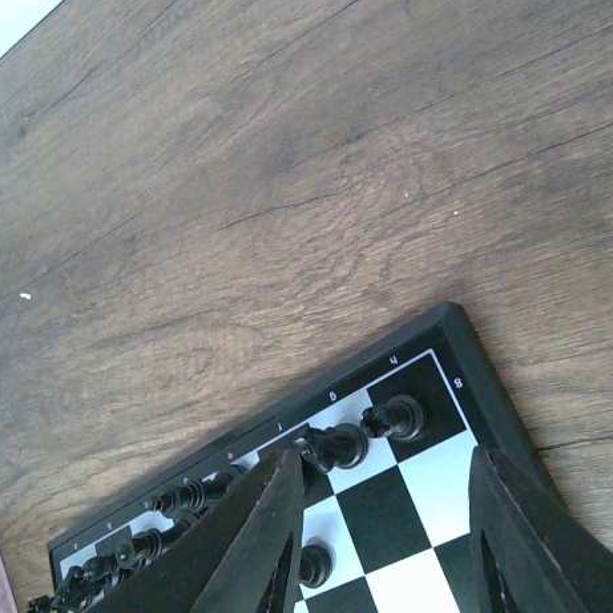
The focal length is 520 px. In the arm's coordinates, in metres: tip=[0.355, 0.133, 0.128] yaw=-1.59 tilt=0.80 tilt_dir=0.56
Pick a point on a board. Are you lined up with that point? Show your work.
Board: at (388, 516)
Where the gripper would land if lowered straight down: (529, 444)
Offset right in the picture ≈ -0.052 m
Offset up in the picture ≈ -0.028 m
Picture right, in the arm's axes = (cos(yaw), sin(yaw)) = (cos(-1.59), sin(-1.59)) = (-0.019, -1.000)
Picture up, in the arm's axes = (-sin(yaw), cos(yaw)) = (1.000, -0.019)
Move = offset right × picture right + offset up × picture up = -0.052 × (-0.019, -1.000) + (-0.028) × (1.000, -0.019) = (-0.027, 0.053) m
New position = tip + move = (0.355, 0.133) + (-0.027, 0.053) = (0.328, 0.186) m
Distance to move = √((-0.027)² + 0.053²) = 0.059 m
Lined up (within 0.02 m)? 0.059 ≥ 0.02, so no
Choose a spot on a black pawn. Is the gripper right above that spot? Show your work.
Black pawn: at (398, 420)
Where the gripper would land if lowered straight down: (529, 444)
Offset right in the picture ≈ -0.041 m
Offset up in the picture ≈ 0.008 m
Picture right, in the arm's axes = (cos(yaw), sin(yaw)) = (cos(-1.59), sin(-1.59)) = (-0.019, -1.000)
Picture up, in the arm's axes = (-sin(yaw), cos(yaw)) = (1.000, -0.019)
Move = offset right × picture right + offset up × picture up = -0.041 × (-0.019, -1.000) + 0.008 × (1.000, -0.019) = (0.009, 0.041) m
New position = tip + move = (0.355, 0.133) + (0.009, 0.041) = (0.364, 0.174) m
Distance to move = √(0.009² + 0.041²) = 0.042 m
Lined up (within 0.02 m)? 0.042 ≥ 0.02, so no
